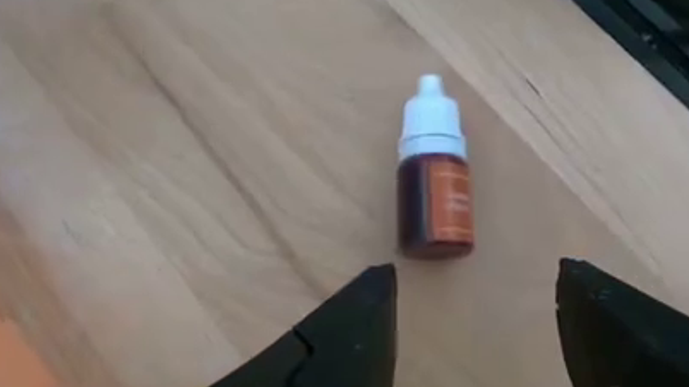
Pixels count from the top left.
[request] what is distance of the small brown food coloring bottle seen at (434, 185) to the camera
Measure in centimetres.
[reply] ~13.4 centimetres
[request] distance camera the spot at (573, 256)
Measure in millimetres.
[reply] ~138 millimetres
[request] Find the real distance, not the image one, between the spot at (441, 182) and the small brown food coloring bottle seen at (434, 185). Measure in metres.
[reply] ~0.002 metres
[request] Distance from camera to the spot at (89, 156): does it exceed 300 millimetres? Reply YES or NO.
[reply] NO
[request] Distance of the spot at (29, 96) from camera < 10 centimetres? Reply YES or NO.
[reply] NO
